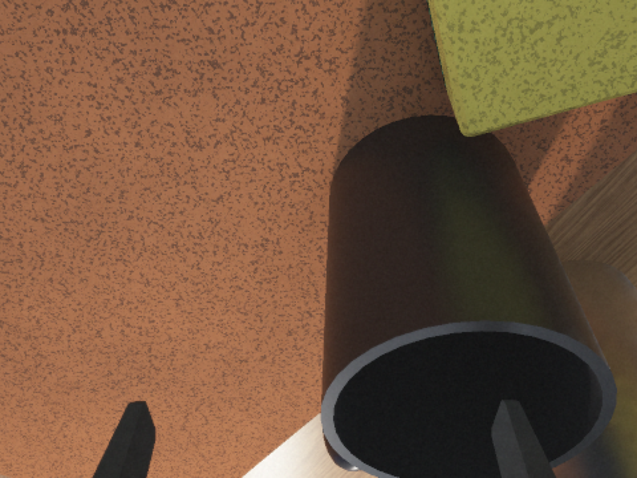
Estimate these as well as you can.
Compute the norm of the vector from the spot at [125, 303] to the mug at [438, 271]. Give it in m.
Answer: The estimated distance from the mug at [438, 271] to the spot at [125, 303] is 0.162 m.
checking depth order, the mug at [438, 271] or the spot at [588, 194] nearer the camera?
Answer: When the mug at [438, 271] and the spot at [588, 194] are compared by distance to the camera, the closer is the mug at [438, 271].
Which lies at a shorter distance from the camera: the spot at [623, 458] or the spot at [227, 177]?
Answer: Of the two, the spot at [623, 458] and the spot at [227, 177], the one nearest the camera is the spot at [623, 458].
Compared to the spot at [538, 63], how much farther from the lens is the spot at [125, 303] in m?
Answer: Along the optical axis, the spot at [125, 303] is offset behind the spot at [538, 63] by 0.106 m.
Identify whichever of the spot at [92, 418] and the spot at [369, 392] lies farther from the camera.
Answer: When the spot at [92, 418] and the spot at [369, 392] are compared by camera distance, the farther is the spot at [92, 418].
